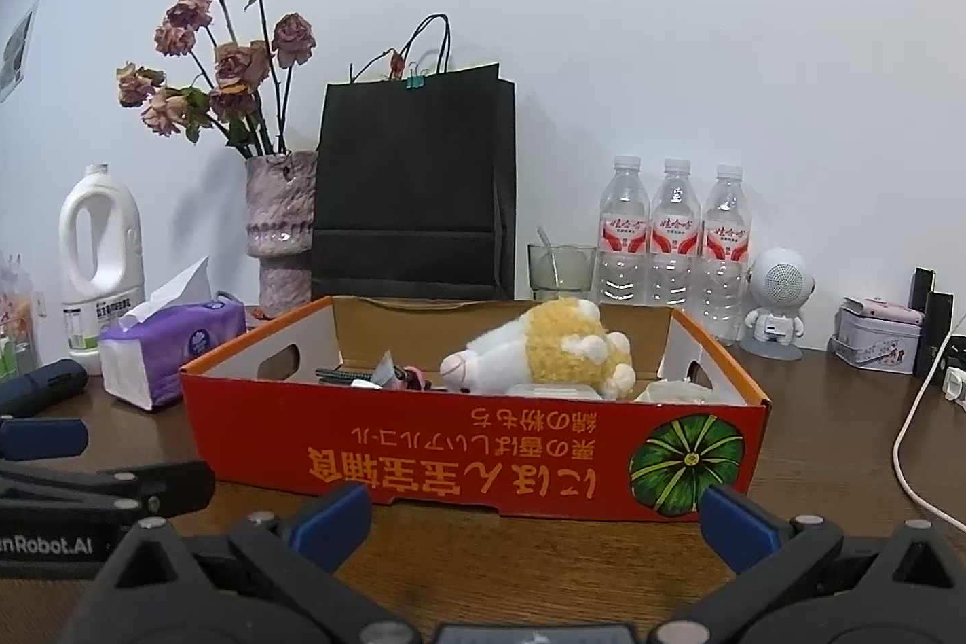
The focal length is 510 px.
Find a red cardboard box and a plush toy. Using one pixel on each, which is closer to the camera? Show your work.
Red cardboard box: pixel (559, 458), depth ≈ 24.0 cm
Plush toy: pixel (559, 342), depth ≈ 31.3 cm
Depths: 24.0 < 31.3
Answer: red cardboard box
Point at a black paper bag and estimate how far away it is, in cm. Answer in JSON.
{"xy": [416, 170], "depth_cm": 56.2}
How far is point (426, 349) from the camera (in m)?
0.464
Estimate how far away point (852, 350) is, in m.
0.549
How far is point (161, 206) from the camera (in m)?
0.800
